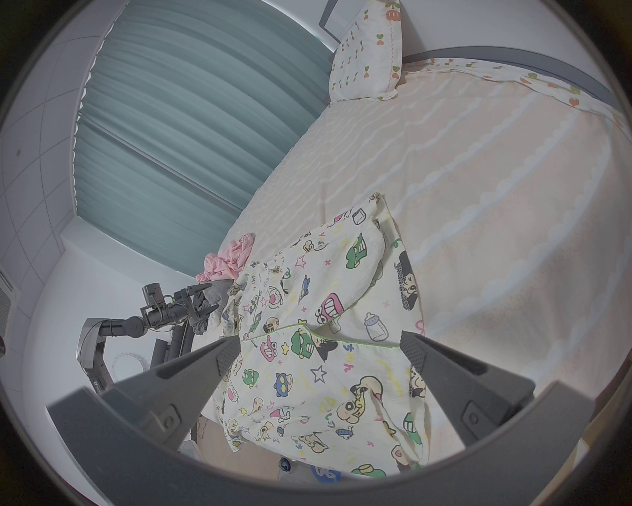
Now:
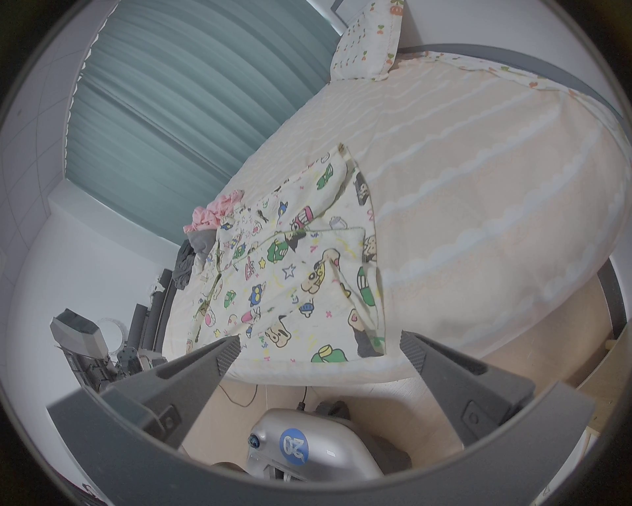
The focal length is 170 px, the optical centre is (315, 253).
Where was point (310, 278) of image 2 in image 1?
[347, 408]
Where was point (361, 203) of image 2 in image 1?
[407, 305]
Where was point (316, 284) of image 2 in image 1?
[355, 415]
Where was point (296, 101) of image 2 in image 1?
[299, 128]
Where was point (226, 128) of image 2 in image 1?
[231, 162]
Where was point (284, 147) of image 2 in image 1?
[292, 185]
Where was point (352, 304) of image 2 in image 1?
[397, 440]
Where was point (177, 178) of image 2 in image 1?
[188, 214]
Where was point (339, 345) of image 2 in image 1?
[381, 467]
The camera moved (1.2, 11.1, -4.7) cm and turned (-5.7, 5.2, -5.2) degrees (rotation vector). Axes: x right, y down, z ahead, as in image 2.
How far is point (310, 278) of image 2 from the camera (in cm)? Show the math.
In image 1: (347, 408)
Lens distortion: too large to triangulate
Depth by eye ≈ 19.2 cm
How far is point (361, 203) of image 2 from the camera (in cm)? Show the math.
In image 1: (407, 305)
Lens distortion: too large to triangulate
Depth by eye ≈ 22.2 cm
